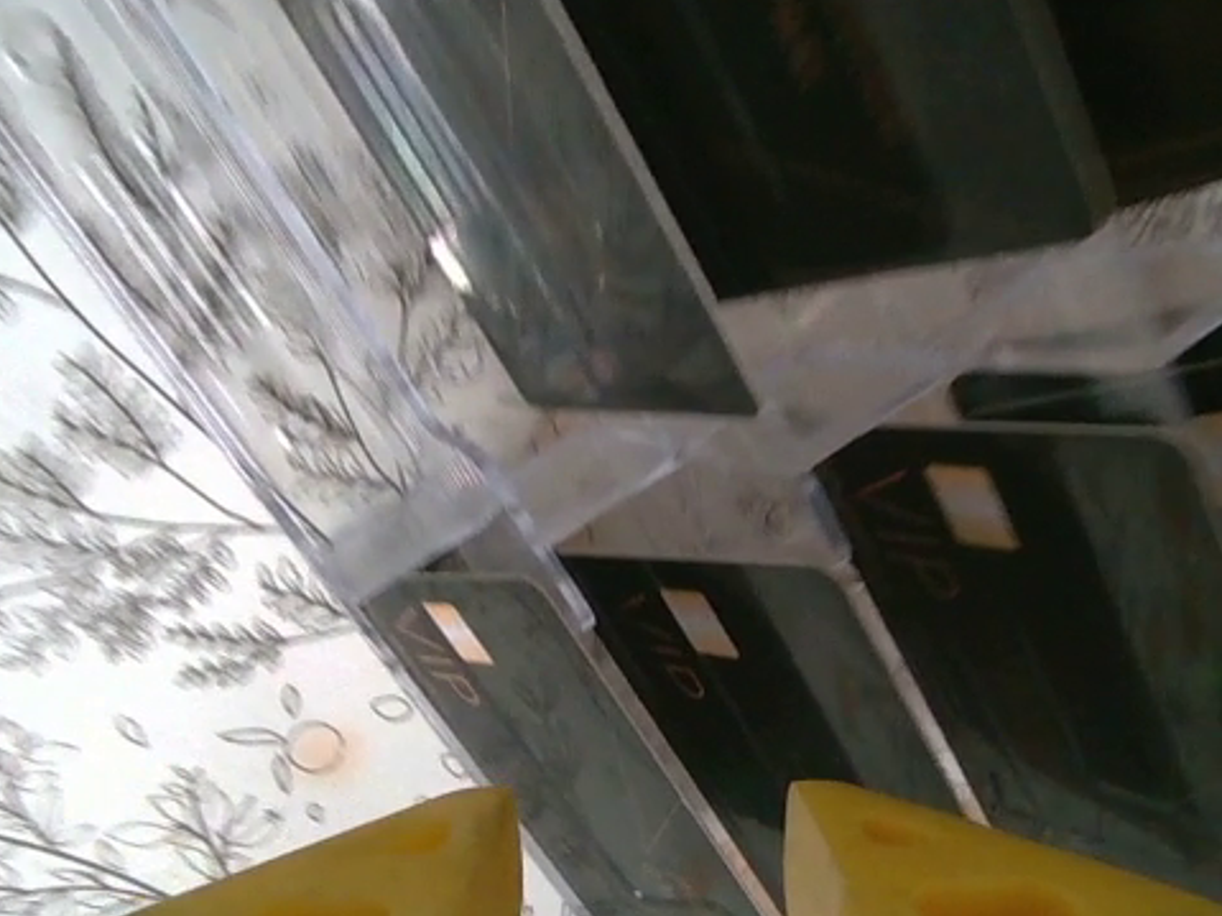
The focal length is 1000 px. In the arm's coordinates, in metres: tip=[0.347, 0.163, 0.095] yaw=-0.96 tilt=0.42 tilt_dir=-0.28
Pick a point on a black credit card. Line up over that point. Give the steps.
Black credit card: at (751, 662)
Going straight down, the gripper lands at: (493, 584)
Offset right in the picture ≈ 0.020 m
Offset up in the picture ≈ 0.006 m, ignoring height (the point only appears below the landing spot because of the viewpoint)
Picture right, in the arm's axes = (cos(yaw), sin(yaw)) = (cos(-0.96), sin(-0.96)) = (0.574, -0.819)
Picture up, in the arm's axes = (-sin(yaw), cos(yaw)) = (0.819, 0.574)
Move = offset right × picture right + offset up × picture up = 0.020 × (0.574, -0.819) + 0.006 × (0.819, 0.574) = (0.016, -0.013) m
Goal = tip + move = (0.347, 0.163) + (0.016, -0.013) = (0.363, 0.150) m
Distance to move = √(0.016² + (-0.013)²) = 0.021 m
Lined up before the move (within 0.02 m)? 0.021 ≥ 0.02, so no
